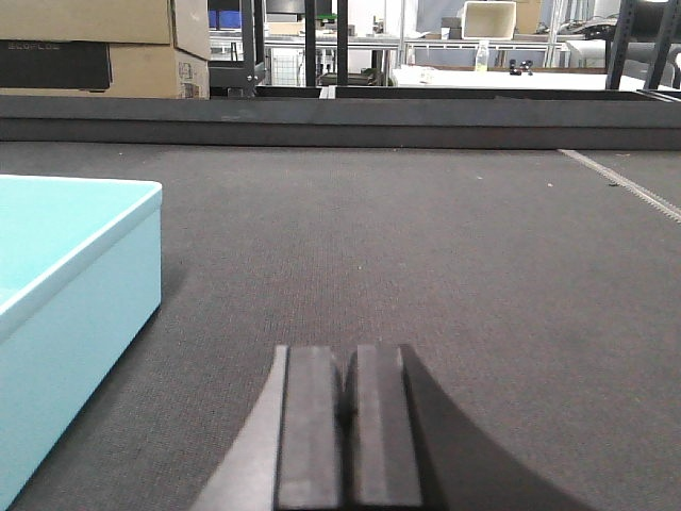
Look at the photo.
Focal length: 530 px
Along the viewing direction, how far away is the spot at (115, 375)? Reply in plain English. Answer: Somewhere near 0.35 m.
Which is nearer in depth, the spot at (403, 247) or the spot at (586, 423)? Reply in plain English. Answer: That would be the spot at (586, 423).
Tell me how far into the scene the spot at (167, 400) sits, measured from the camera. Reply in plain English. Answer: Its depth is about 0.33 m.
farther from camera: the spot at (94, 97) or the spot at (154, 303)? Reply in plain English. Answer: The spot at (94, 97) is the more distant one.
how far away is the spot at (597, 197) from the camera in this shot
Reply in plain English. Answer: Its depth is about 0.67 m.
What is the direct line distance between the spot at (154, 303) and the spot at (115, 375)? Reply in plain English. Answer: Best guess: 0.08 m.
